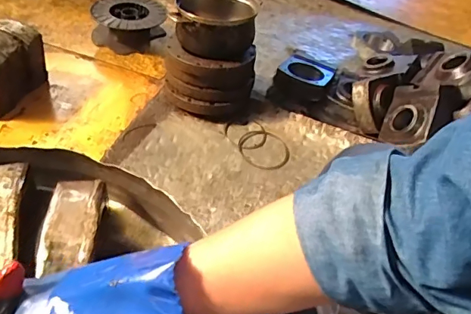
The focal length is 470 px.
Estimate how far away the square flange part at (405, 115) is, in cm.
127.5
